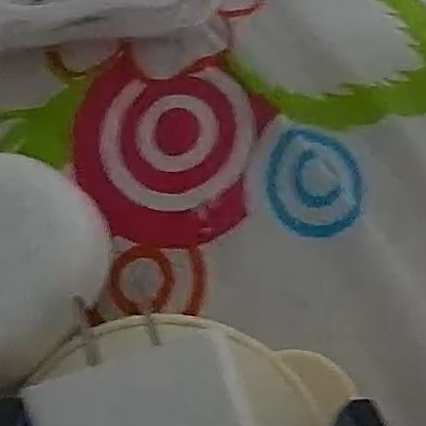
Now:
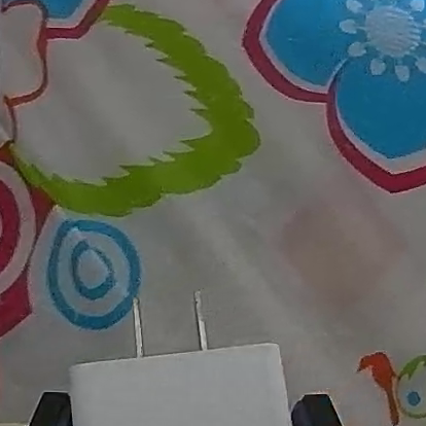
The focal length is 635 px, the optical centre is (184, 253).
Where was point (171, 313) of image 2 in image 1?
[391, 223]
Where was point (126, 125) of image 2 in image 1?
[344, 49]
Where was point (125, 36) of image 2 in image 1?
out of view
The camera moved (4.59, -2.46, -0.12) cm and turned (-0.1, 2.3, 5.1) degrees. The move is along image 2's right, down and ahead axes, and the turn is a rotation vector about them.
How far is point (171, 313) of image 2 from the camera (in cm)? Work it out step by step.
Match in image 1: (391, 223)
Lens distortion: too large to triangulate
Estimated depth ≈ 14.9 cm
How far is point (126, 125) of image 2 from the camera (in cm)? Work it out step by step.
Match in image 1: (344, 49)
Lens distortion: too large to triangulate
Estimated depth ≈ 16.1 cm
